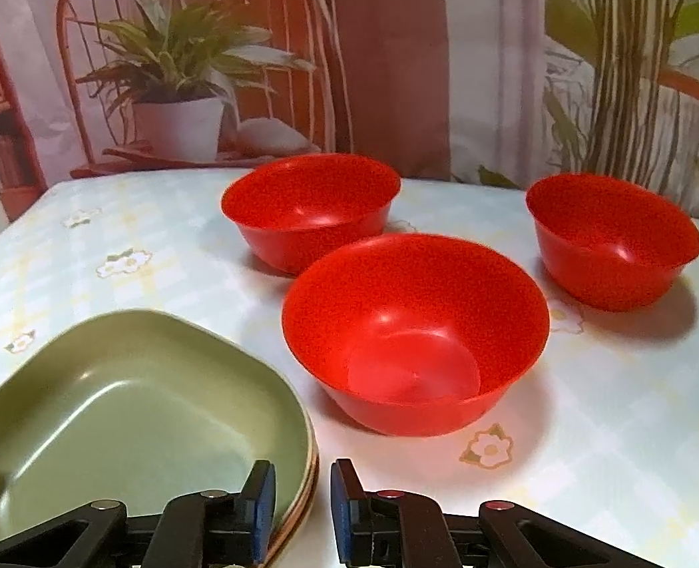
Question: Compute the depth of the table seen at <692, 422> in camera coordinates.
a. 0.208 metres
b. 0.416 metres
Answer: a

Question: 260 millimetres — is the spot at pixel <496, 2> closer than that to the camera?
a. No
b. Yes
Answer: a

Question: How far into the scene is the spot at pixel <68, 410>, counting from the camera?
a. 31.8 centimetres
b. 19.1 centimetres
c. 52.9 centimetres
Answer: b

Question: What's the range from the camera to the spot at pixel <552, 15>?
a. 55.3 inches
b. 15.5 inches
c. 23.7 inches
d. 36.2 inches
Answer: b

